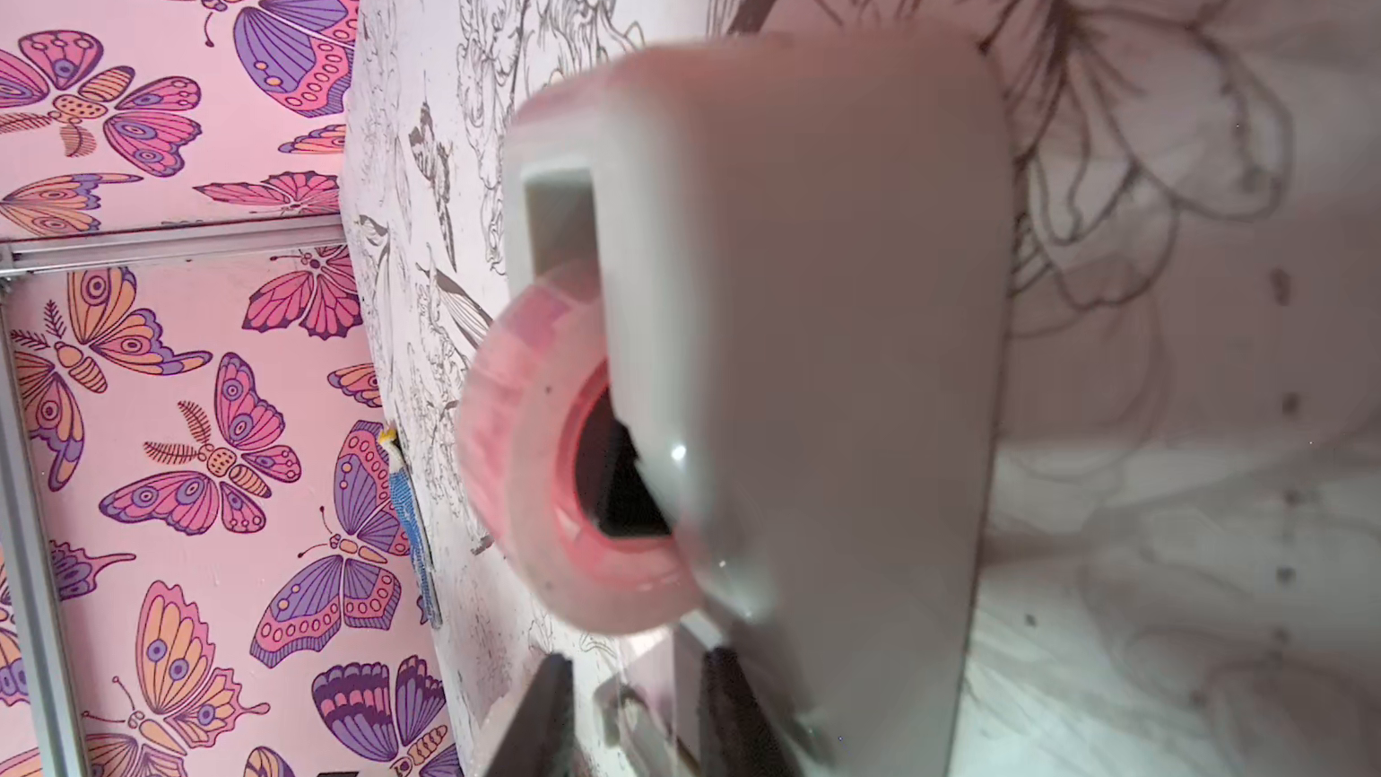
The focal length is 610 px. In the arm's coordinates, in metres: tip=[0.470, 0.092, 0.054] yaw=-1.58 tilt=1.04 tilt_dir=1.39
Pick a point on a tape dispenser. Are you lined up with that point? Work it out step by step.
Tape dispenser: at (816, 330)
Where the gripper would land if lowered straight down: (835, 591)
Gap right in the image ≈ 0.020 m, ignoring height (the point only appears left of the landing spot because of the viewpoint)
Gap up in the image ≈ 0.059 m
Image right, in the arm's axes = (cos(yaw), sin(yaw)) = (cos(-1.58), sin(-1.58)) = (-0.009, -1.000)
Image up, in the arm's axes = (-sin(yaw), cos(yaw)) = (1.000, -0.009)
Move = gap right × image right + gap up × image up = 0.020 × (-0.009, -1.000) + 0.059 × (1.000, -0.009) = (0.059, -0.021) m
Goal = tip + move = (0.470, 0.092) + (0.059, -0.021) = (0.529, 0.071) m
Length of the move = √(0.059² + (-0.021)²) = 0.063 m
Lined up (within 0.02 m)? 0.063 ≥ 0.02, so no
